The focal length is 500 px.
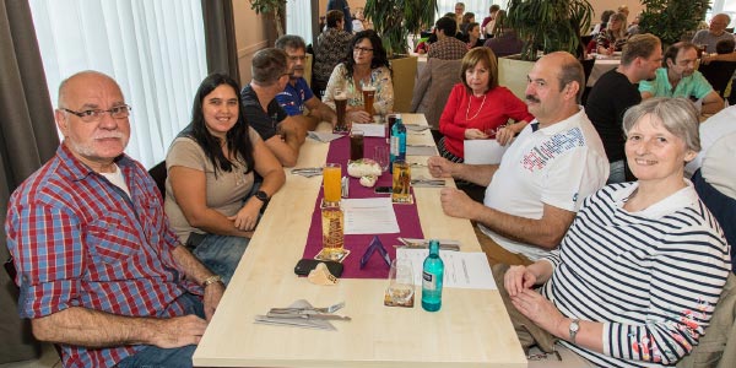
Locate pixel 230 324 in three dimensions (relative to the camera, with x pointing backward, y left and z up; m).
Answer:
(-1.32, 0.37, -0.37)

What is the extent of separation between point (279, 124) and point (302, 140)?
0.64 feet

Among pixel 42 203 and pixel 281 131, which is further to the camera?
pixel 281 131

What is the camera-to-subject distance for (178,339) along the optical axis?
1.54 metres

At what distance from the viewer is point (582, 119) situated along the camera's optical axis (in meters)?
2.06

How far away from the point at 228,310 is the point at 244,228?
90 cm

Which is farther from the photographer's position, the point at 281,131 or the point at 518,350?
the point at 281,131

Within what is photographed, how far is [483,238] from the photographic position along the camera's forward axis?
231cm

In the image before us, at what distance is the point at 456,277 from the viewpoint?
153cm

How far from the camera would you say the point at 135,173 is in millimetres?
1771

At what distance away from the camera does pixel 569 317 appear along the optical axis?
158cm

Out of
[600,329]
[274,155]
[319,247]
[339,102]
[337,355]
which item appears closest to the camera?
[337,355]

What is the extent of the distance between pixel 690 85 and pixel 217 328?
4175 millimetres

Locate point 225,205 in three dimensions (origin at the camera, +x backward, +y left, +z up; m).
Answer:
(-2.32, 0.67, -0.10)

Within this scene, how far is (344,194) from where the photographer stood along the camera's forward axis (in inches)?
84.2

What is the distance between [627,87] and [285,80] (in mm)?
2194

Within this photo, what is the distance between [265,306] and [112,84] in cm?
90

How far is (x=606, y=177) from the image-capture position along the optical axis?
2.01 meters

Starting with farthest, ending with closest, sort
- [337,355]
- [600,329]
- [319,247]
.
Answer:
[319,247]
[600,329]
[337,355]

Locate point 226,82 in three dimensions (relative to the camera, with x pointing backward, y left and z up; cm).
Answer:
(-223, 63, 45)

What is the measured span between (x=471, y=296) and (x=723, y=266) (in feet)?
2.08

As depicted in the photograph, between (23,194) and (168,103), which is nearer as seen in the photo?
(23,194)

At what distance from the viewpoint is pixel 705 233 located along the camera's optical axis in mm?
1272
